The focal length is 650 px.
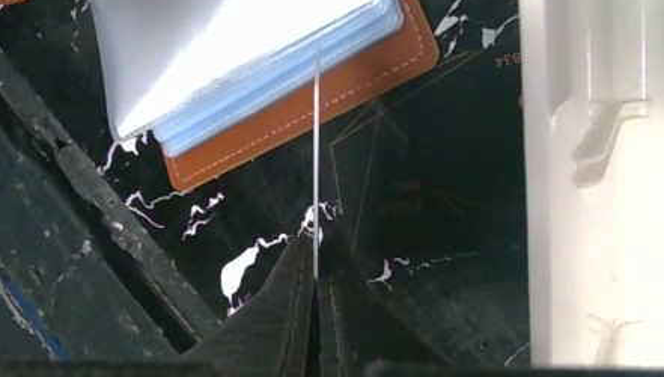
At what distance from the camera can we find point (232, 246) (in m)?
0.228

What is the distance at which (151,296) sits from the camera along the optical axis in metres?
0.265

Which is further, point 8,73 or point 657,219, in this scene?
point 8,73

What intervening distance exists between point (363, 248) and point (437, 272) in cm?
2.4

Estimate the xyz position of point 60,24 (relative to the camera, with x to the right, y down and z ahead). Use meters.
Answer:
(-0.102, -0.062, 0.242)

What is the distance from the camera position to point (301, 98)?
0.622 ft

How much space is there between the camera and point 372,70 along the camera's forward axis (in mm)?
176

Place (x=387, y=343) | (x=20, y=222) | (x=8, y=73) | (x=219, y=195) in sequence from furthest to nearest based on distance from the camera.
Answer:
1. (x=20, y=222)
2. (x=8, y=73)
3. (x=219, y=195)
4. (x=387, y=343)

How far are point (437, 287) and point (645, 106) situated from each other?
0.076 meters

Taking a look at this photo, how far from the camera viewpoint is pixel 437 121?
0.583ft

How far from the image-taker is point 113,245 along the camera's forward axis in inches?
10.49

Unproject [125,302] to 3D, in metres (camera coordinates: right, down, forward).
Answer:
(-0.086, 0.047, 0.272)

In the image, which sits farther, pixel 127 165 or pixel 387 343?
pixel 127 165

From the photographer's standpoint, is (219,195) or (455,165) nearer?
(455,165)

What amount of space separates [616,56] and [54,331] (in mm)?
263

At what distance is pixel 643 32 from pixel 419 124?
6.0 cm

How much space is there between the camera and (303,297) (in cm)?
10.4

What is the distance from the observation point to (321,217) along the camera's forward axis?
20.6 centimetres

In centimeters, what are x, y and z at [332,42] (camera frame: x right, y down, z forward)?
(0.0, -3.9, 17.4)

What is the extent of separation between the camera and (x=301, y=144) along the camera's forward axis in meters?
0.202

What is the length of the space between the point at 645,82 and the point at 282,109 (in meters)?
0.097

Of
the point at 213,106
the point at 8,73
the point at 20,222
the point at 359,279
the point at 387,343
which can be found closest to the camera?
the point at 387,343

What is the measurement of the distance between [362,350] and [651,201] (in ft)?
0.341
